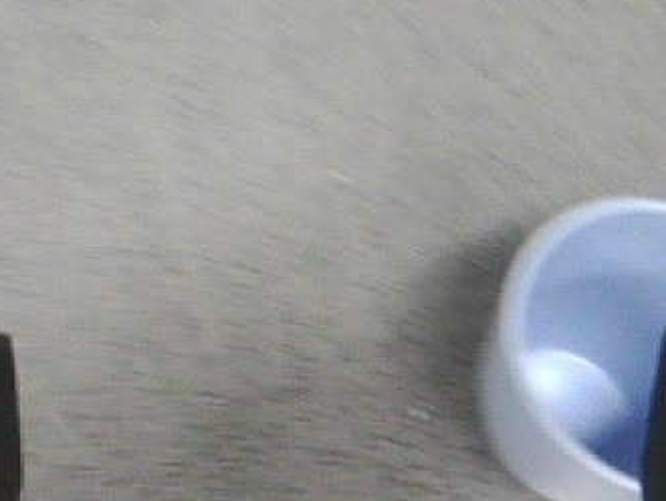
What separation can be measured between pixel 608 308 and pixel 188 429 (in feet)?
0.482

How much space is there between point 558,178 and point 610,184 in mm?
21

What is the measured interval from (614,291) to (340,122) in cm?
13.3

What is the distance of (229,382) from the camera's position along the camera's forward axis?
35.4 cm

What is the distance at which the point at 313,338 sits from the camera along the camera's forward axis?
0.361 meters

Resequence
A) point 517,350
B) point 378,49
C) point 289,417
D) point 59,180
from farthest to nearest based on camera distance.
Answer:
point 378,49 > point 59,180 > point 289,417 > point 517,350

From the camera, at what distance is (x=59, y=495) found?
13.32 inches

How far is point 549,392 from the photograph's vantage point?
0.356m

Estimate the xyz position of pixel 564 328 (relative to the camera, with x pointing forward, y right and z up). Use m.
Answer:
(0.345, 0.079, -0.026)

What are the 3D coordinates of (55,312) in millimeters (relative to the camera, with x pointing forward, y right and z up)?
(359, -100, -22)

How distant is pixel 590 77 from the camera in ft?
1.327

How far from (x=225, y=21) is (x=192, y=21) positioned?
13mm

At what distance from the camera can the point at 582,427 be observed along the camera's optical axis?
353 millimetres

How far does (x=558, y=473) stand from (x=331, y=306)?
4.40 inches

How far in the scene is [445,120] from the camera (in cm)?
39.4

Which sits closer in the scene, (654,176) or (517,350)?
(517,350)

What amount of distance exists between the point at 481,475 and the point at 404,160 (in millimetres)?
121

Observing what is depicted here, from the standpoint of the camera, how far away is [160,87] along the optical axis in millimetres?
392

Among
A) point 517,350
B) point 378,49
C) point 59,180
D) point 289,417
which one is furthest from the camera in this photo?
point 378,49

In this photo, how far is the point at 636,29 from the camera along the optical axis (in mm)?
413

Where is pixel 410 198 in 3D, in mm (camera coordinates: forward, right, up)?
(382, 30, 20)

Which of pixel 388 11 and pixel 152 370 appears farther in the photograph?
pixel 388 11

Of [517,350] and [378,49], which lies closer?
[517,350]
